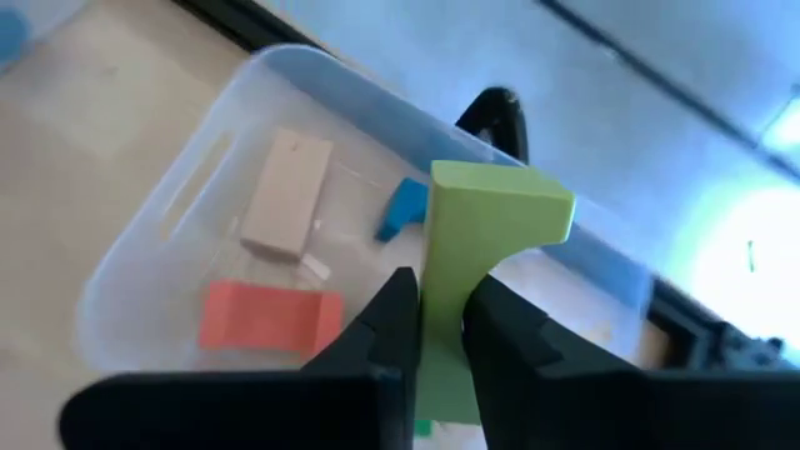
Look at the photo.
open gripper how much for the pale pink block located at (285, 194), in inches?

About 1.2 in across.

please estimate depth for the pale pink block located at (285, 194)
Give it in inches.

Its depth is about 7.8 in.

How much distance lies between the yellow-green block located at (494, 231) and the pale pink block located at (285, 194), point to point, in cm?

Around 13.8 cm.

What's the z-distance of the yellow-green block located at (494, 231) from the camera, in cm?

Close to 8.4 cm.

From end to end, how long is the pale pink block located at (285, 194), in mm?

Roughly 62 mm.

